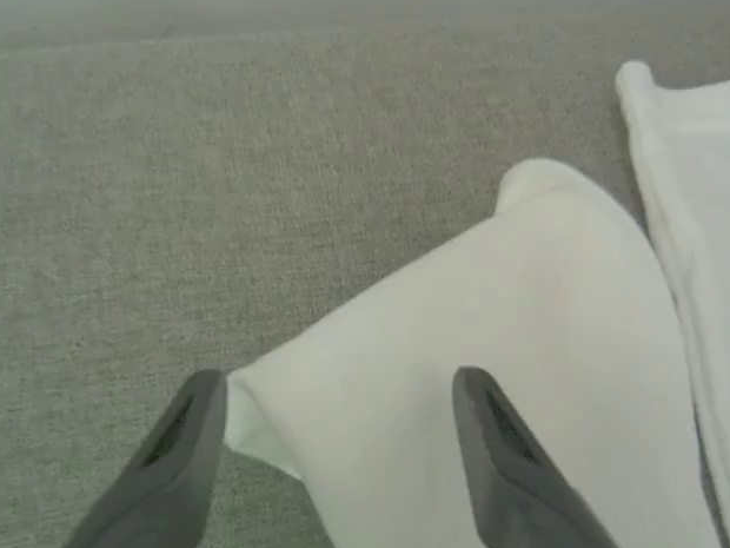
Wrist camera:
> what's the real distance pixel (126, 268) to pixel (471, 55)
About 12.4 cm
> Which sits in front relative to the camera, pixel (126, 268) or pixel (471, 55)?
Pixel (126, 268)
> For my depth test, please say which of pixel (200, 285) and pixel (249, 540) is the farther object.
Pixel (200, 285)
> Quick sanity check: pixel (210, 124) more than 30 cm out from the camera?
No
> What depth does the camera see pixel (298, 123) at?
About 17.3 cm
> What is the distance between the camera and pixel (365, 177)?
About 16.6 cm
